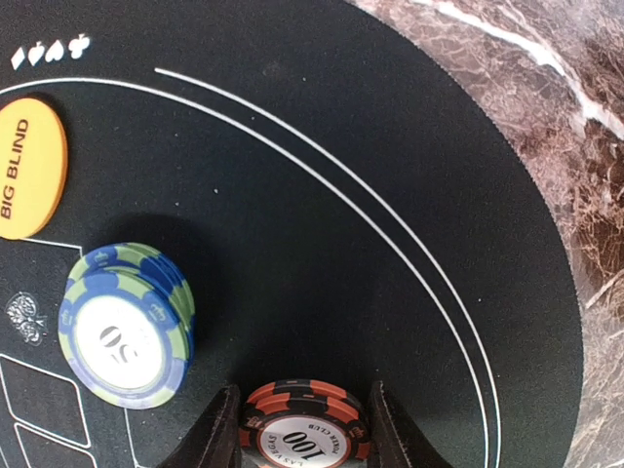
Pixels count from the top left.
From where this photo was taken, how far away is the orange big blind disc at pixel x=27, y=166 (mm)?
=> 84
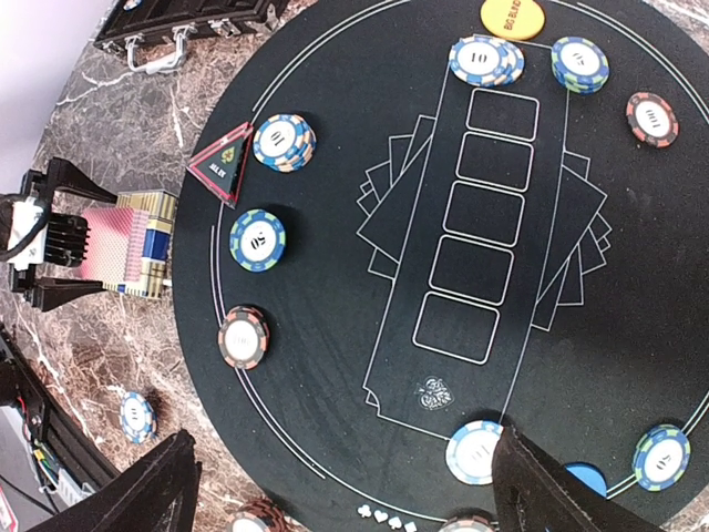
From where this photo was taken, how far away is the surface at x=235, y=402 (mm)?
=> 256
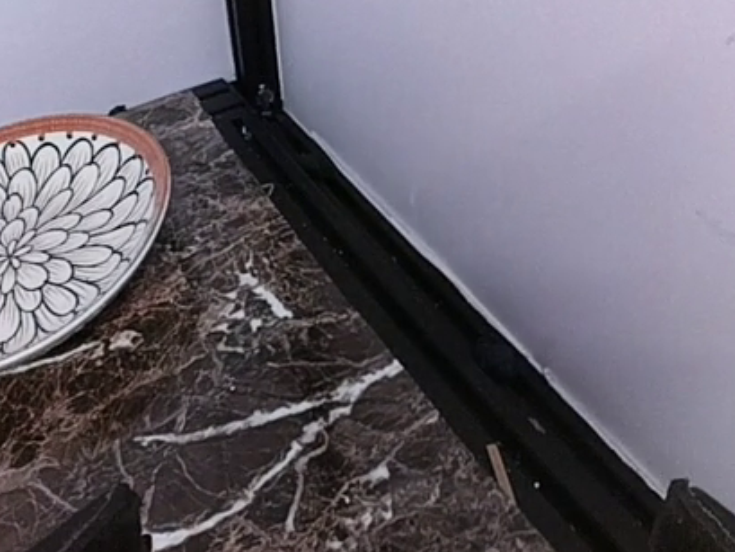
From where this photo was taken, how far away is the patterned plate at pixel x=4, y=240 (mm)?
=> 313
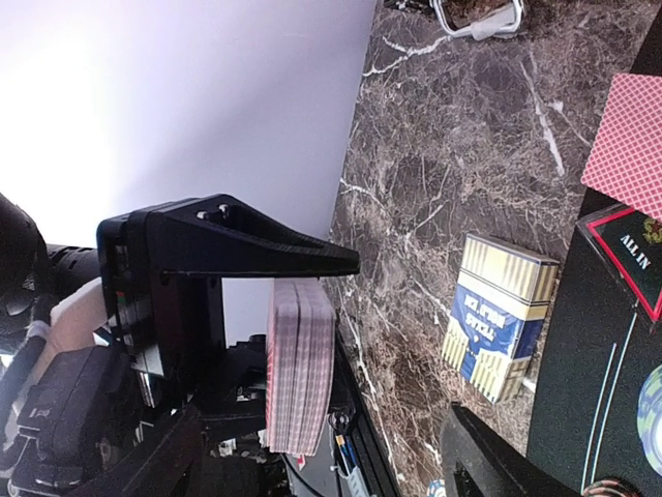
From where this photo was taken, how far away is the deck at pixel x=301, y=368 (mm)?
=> 107
